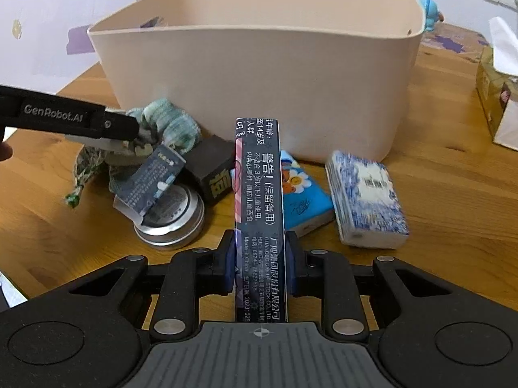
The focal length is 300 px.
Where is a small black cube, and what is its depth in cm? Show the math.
Location: (213, 167)
Endpoints: (203, 201), (208, 137)
Span in the image = √((208 - 203)² + (201 - 137)²) = 64 px
Physical span ≈ 5.0 cm
Distance from the camera = focal length · physical span / span in the image = 300 · 5.0 / 64 = 23.4 cm
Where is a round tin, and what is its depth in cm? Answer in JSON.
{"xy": [171, 220], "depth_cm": 19.5}
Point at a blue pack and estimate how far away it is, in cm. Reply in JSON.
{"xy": [304, 200], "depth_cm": 19.8}
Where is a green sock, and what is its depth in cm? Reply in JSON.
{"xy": [171, 122], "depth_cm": 22.4}
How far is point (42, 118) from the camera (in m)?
0.12
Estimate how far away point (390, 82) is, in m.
0.17
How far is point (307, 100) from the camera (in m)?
0.19
